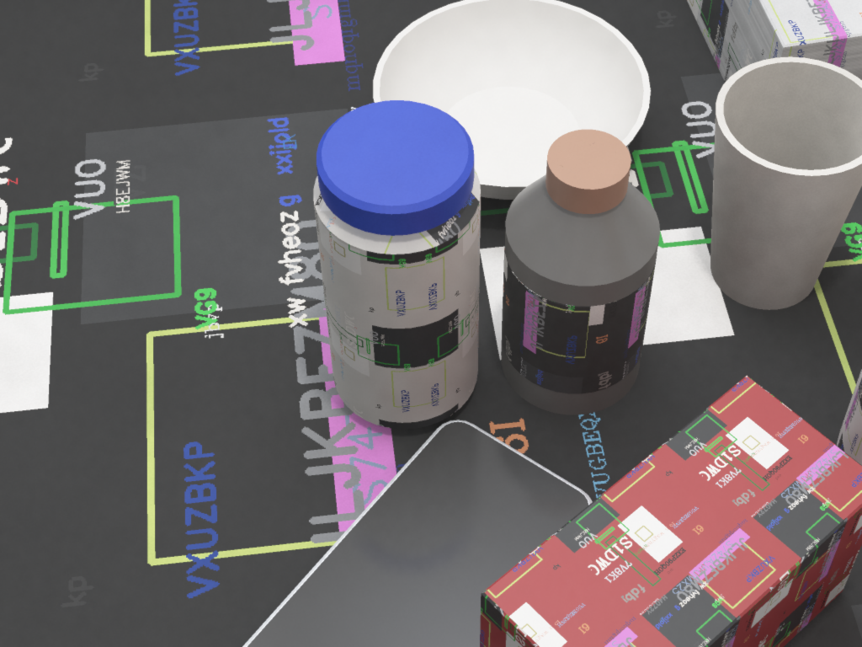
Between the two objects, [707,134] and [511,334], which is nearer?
[511,334]

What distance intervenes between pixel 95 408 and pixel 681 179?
0.283m

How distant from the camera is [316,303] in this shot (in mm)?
660

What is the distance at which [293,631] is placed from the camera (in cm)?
55.5

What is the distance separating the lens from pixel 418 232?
0.527 m

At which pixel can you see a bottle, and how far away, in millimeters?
(577,278), 556 millimeters

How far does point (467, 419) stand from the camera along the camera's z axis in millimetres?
622

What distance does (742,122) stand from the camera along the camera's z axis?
0.629 metres

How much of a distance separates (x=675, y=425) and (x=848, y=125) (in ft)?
0.461

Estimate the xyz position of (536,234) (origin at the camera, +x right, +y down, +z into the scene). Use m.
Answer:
(0.039, -0.033, 0.560)

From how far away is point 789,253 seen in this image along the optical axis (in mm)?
619

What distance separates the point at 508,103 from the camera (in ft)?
2.393

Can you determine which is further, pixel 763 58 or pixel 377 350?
pixel 763 58

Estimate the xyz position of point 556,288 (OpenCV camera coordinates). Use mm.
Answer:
(46, -13, 562)

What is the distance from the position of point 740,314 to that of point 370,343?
17.6cm

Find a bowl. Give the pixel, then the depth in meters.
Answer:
(518, 81), 0.736 meters

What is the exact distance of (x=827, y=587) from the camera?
21.51 inches

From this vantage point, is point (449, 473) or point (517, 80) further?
point (517, 80)

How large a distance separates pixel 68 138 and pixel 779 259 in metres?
0.337
